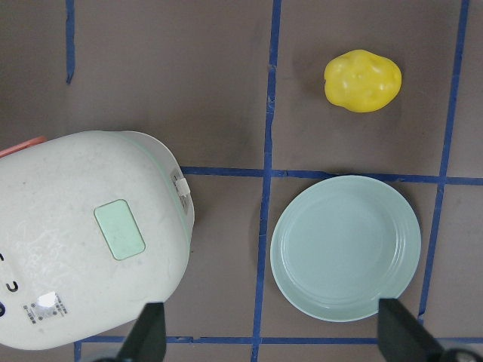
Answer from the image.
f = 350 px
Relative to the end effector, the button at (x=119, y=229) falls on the left.
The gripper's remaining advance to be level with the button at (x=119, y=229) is 10.9 centimeters.
